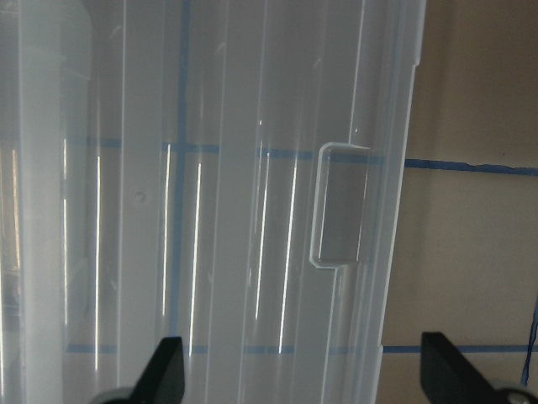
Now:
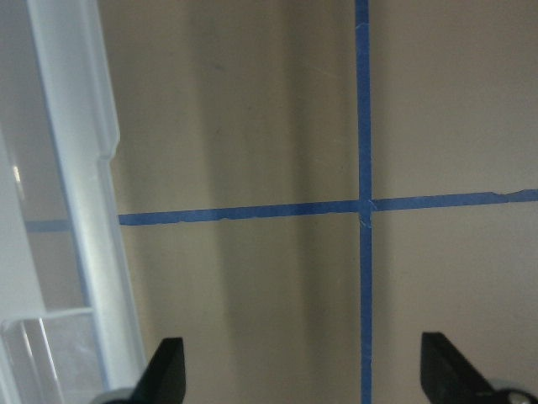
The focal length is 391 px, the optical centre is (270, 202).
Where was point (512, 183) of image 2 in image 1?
[479, 159]
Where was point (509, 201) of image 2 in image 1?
[476, 170]
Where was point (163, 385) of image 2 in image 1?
on the gripper
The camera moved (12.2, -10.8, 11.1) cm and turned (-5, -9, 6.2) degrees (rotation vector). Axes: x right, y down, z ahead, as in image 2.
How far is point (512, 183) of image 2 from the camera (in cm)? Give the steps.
Match in image 1: (479, 159)
Lens distortion: small
With the camera's turn undone = (479, 159) rotated by (5, 9, -6.2) degrees = (562, 89)
Shift in y = 89 − 183 = -94 px
Pixels from centre = 89 − 202 = -113 px
Depth = (focal length × move down − pixels from centre × move ahead) ÷ shift = (391 × (-10.8) − (-113) × 11.1) ÷ (-94) = (-4222.8 − (-1254.3)) ÷ (-94) = -2968.5 ÷ (-94) = 31.6 cm
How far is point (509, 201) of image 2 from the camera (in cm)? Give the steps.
Match in image 1: (476, 170)
Lens distortion: small
With the camera's turn undone = (476, 170) rotated by (5, 9, -6.2) degrees = (559, 102)
Shift in y = 102 − 201 = -99 px
Pixels from centre = 102 − 202 = -100 px
Depth = (focal length × move down − pixels from centre × move ahead) ÷ shift = (391 × (-10.8) − (-100) × 11.1) ÷ (-99) = (-4222.8 − (-1110)) ÷ (-99) = -3112.8 ÷ (-99) = 31.4 cm
